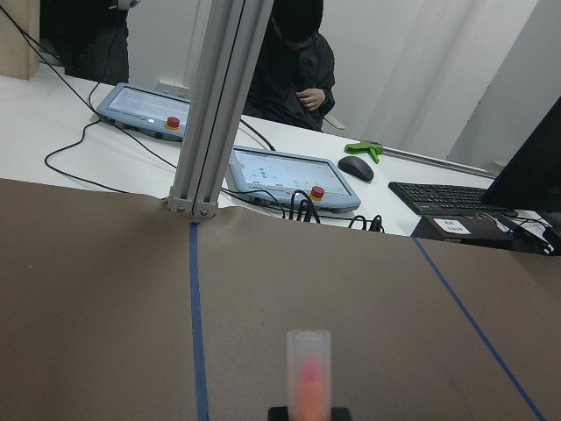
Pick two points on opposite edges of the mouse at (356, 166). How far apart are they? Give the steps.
Real size ~ 10.2 cm
Opposite edges: (341, 159), (374, 175)
Apparent size = sqrt((374 - 341)**2 + (175 - 159)**2) = 37 px
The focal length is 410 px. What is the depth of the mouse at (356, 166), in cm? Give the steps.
Distance = focal length * real size / apparent size = 410 * 10.2 / 37 = 113.0 cm
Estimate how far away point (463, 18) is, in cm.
219.3
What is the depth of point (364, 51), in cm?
246.8
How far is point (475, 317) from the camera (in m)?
0.598
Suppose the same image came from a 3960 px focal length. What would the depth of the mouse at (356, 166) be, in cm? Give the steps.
Distance = focal length * real size / apparent size = 3960 * 10.2 / 37 = 1091.7 cm
